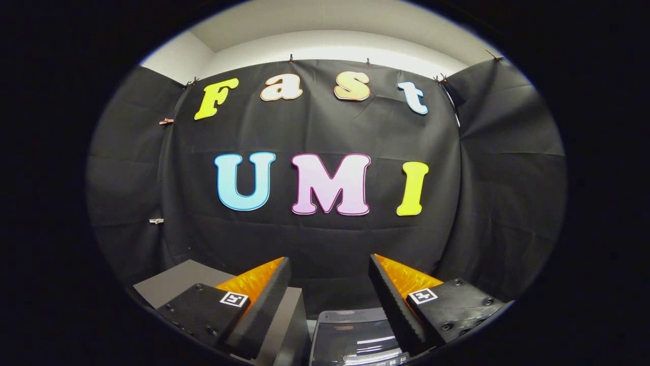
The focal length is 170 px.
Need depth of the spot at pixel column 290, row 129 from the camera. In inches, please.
29.8 in

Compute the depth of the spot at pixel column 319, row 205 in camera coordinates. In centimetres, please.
77.3 cm

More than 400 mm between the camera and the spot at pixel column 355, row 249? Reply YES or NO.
YES

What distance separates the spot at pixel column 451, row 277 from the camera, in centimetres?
62.7 cm

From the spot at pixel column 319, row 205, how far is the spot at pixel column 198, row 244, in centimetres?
83.1 cm

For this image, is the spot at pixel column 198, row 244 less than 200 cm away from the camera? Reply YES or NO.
YES

